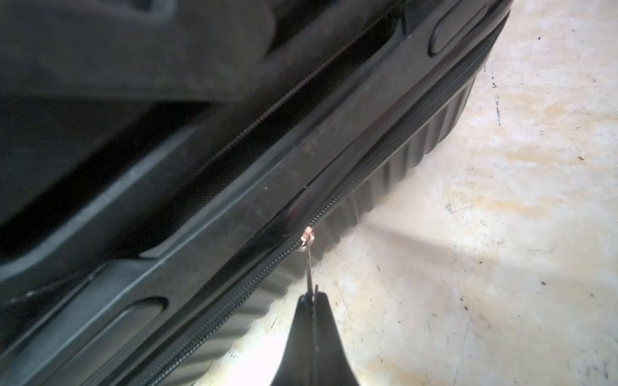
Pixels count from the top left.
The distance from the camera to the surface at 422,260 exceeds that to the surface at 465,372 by 4 centimetres.
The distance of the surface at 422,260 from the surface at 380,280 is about 4 centimetres.
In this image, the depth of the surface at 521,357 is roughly 14 centimetres.
